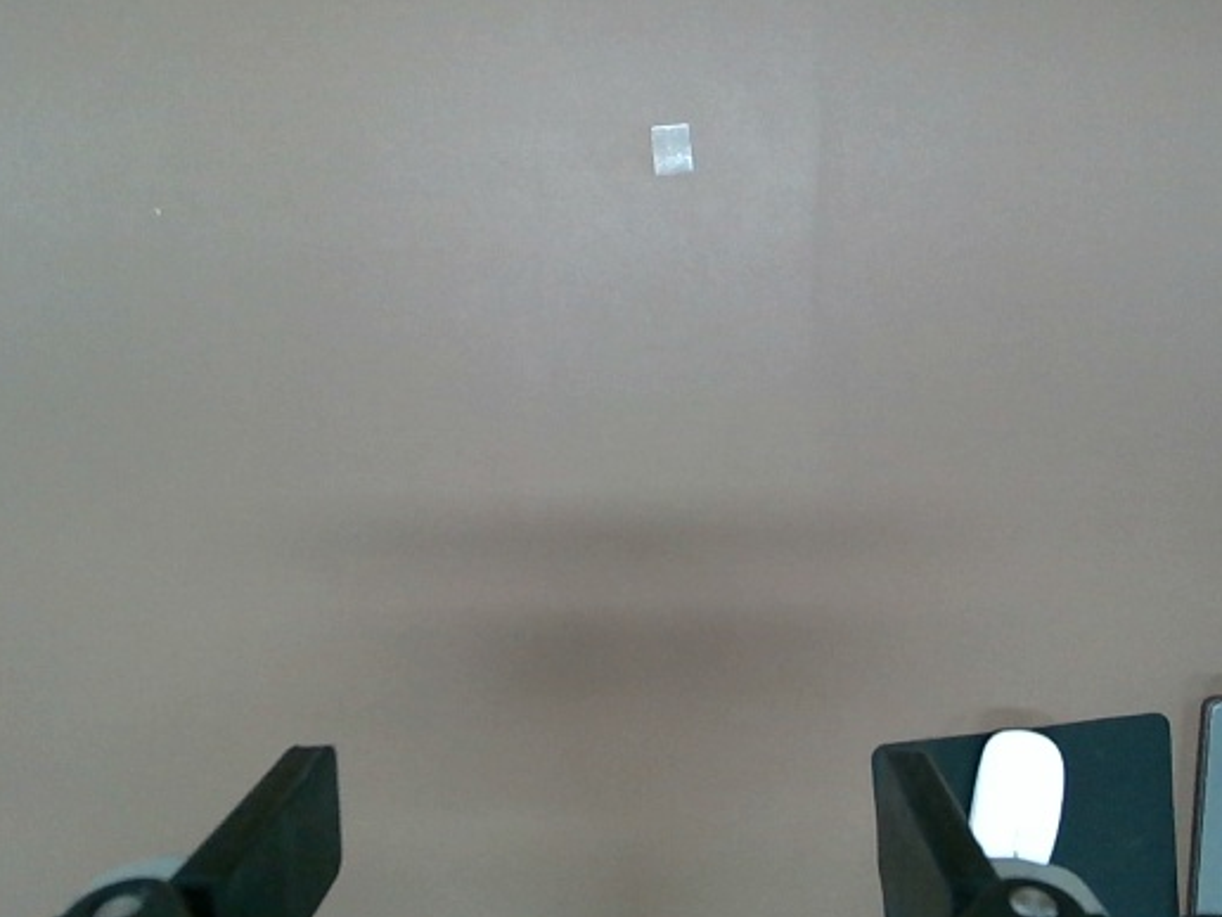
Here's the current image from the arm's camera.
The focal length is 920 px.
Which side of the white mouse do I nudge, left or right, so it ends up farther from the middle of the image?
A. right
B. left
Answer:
B.
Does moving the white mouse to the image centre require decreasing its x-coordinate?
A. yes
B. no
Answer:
A.
